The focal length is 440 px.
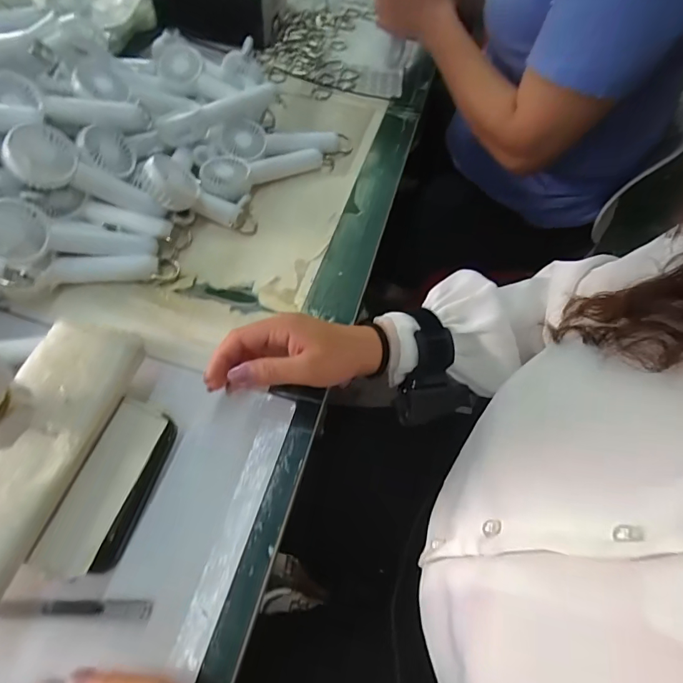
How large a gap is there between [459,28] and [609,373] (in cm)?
52.7

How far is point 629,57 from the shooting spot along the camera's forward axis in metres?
0.43

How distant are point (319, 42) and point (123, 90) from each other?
0.37 metres

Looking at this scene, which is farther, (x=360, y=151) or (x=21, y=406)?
(x=360, y=151)

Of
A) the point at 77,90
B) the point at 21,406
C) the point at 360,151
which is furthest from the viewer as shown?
the point at 360,151

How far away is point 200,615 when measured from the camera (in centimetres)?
31.0

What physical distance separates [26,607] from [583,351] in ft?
1.28

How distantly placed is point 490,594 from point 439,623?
0.09 m

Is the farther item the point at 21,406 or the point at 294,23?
the point at 294,23

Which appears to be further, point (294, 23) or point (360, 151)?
point (294, 23)

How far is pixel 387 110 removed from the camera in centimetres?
61.6

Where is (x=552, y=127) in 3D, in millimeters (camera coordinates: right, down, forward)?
(245, -251, 505)

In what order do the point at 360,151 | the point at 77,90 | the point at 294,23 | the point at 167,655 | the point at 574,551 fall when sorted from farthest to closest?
the point at 294,23 > the point at 360,151 > the point at 77,90 > the point at 167,655 > the point at 574,551

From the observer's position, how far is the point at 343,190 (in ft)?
1.70

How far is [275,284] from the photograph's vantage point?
17.72 inches

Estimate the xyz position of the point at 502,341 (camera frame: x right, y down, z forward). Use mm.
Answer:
(137, -1, 380)

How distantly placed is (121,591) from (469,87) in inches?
24.00

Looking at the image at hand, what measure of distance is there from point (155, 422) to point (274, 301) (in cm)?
16.2

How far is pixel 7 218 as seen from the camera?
1.319 ft

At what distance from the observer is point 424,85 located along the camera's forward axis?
2.181 ft

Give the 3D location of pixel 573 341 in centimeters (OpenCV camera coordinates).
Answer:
(13.4, -0.1, 25.9)

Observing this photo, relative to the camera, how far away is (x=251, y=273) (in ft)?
1.49

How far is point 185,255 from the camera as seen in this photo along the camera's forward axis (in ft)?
1.51
